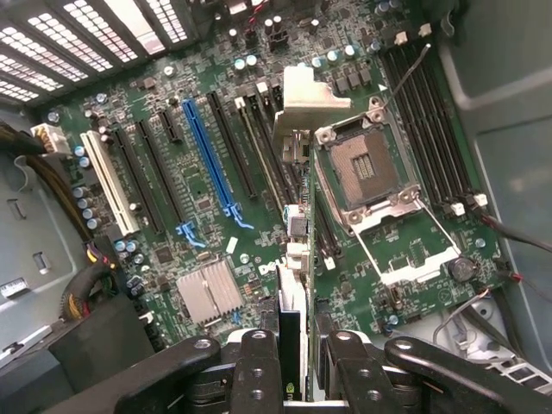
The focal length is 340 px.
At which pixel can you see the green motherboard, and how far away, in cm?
[208, 249], 28.6 cm

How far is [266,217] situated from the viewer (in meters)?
0.285

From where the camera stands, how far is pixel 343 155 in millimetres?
282

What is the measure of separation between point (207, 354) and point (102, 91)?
25.2 centimetres

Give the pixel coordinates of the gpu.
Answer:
[292,259]

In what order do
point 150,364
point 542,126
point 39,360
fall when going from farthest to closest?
1. point 542,126
2. point 39,360
3. point 150,364

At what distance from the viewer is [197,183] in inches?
11.06

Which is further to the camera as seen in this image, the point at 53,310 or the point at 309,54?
the point at 309,54

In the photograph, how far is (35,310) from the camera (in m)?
0.202

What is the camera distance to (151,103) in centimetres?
27.5

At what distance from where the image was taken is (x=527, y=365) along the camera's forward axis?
0.950 feet

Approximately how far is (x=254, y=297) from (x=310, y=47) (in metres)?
0.214

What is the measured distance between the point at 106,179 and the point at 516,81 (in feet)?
0.984

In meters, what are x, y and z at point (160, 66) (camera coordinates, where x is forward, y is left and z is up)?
(0.273, 0.092, 0.117)

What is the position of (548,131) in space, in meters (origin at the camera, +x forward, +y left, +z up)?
(0.211, -0.171, 0.050)

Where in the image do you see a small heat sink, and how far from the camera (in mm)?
(210, 293), 279 mm

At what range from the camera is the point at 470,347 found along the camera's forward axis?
1.050ft

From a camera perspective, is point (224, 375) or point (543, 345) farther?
point (543, 345)

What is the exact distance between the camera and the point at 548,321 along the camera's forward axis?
0.279m

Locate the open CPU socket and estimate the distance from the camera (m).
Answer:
(367, 169), 0.284 m

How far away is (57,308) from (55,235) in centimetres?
5.8
